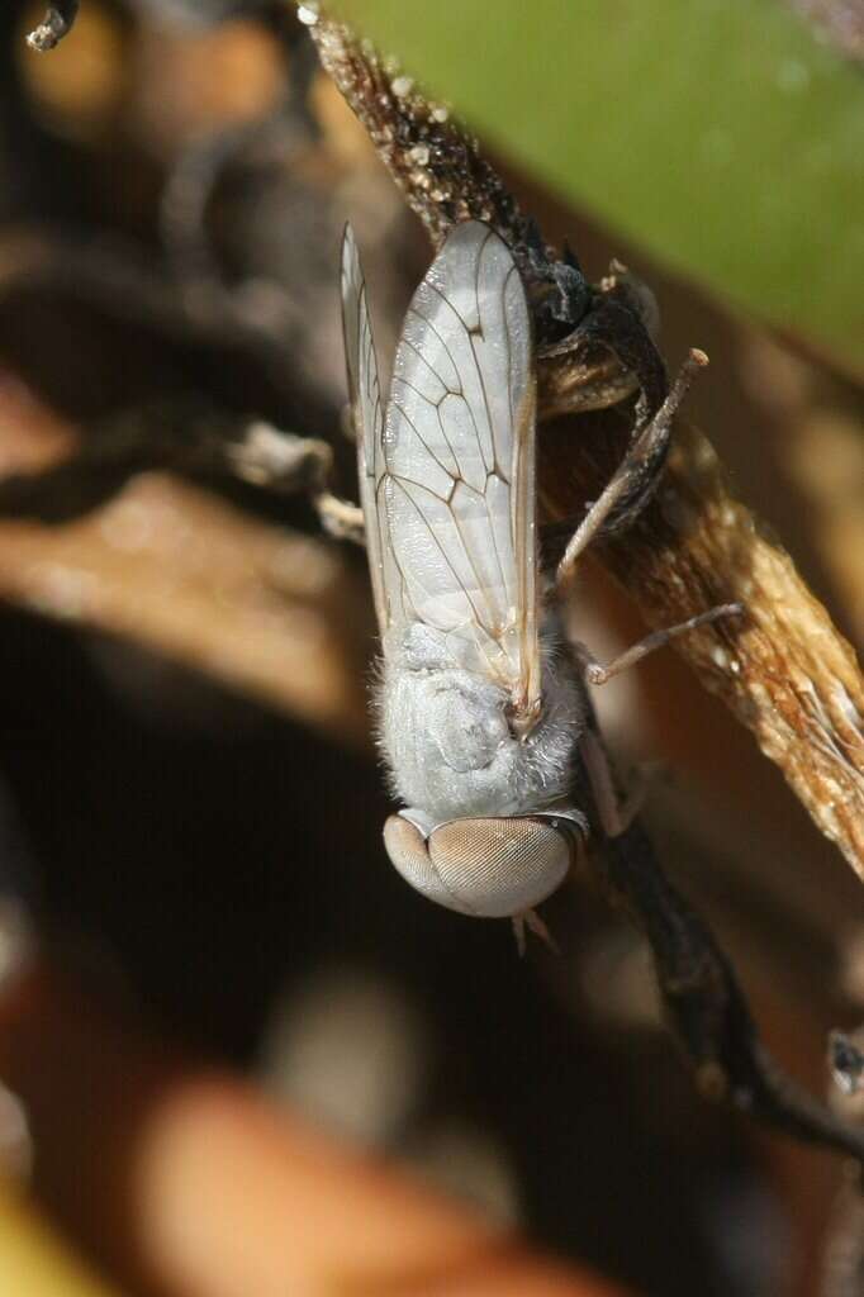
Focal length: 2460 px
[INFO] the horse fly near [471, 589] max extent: 0.5 in
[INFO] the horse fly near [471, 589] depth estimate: 1.9 in
